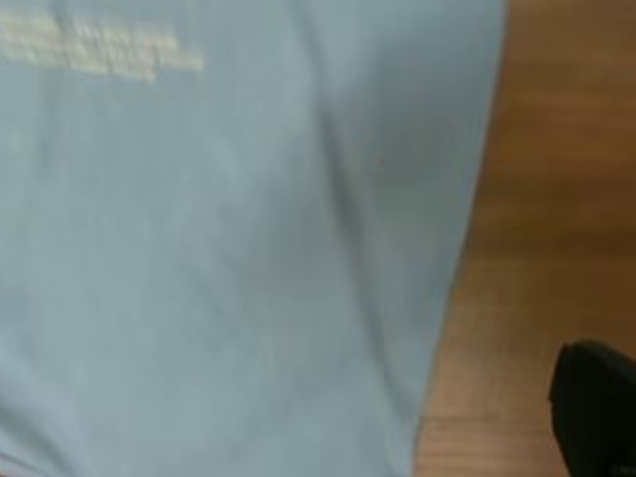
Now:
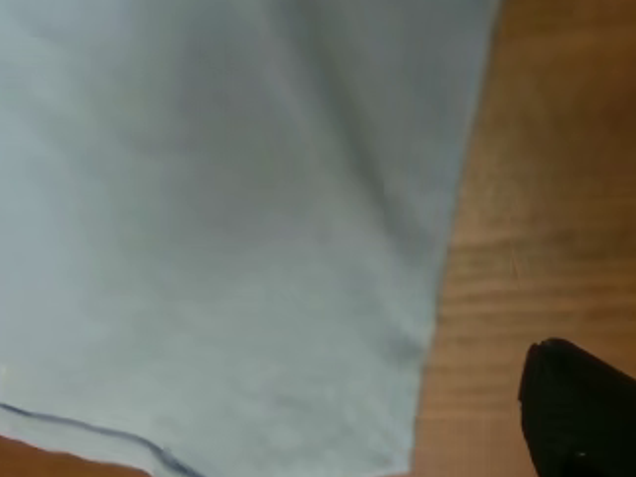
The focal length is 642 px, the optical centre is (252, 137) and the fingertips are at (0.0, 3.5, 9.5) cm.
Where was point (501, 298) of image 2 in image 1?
[453, 455]
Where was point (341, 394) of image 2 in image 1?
out of view
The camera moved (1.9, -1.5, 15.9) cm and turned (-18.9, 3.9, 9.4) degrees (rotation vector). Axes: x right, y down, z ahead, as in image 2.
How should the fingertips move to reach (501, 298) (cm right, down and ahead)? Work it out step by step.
Same point in image 1: (453, 455)
Lens distortion: small
With the camera's turn undone = (453, 455) rotated by (18.9, -3.9, -9.4) degrees = (418, 190)
Parallax in y = 190 − 298 = -108 px
Pixels from centre = 190 − 137 = 53 px
Depth = (focal length × move down − pixels from centre × move ahead) ÷ parallax = (642 × (-1.5) − 53 × 15.9) ÷ (-108) = (-963 − 842.7) ÷ (-108) = -1805.7 ÷ (-108) = 16.7 cm
Right of the camera = (x − centre x) × depth ÷ focal length = (501 − 252) × 16.7 ÷ 642 = 6.5 cm
Down from the camera = (y − centre y) × depth ÷ focal length = (298 − 137) × 16.7 ÷ 642 = 4.2 cm
From the fingertips = (right, down, depth) − fingertips = (6.5, 4.2, 16.7) − (0.0, 3.5, 9.5) = (6.5, 0.7, 7.2) cm
Would closing now pinch that exact spot? no
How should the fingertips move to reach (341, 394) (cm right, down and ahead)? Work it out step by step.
Same point in image 1: out of view, so can't triangulate
Depth ≈ 20.4 cm
Right of the camera = (x − centre x) × depth ÷ focal length = (341 − 252) × 20.4 ÷ 642 = 2.8 cm
Down from the camera = (y − centre y) × depth ÷ focal length = (394 − 137) × 20.4 ÷ 642 = 8.2 cm
From the fingertips = (right, down, depth) − fingertips = (2.8, 8.2, 20.4) − (0.0, 3.5, 9.5) = (2.8, 4.7, 10.9) cm
Would closing now pinch that exact spot? no
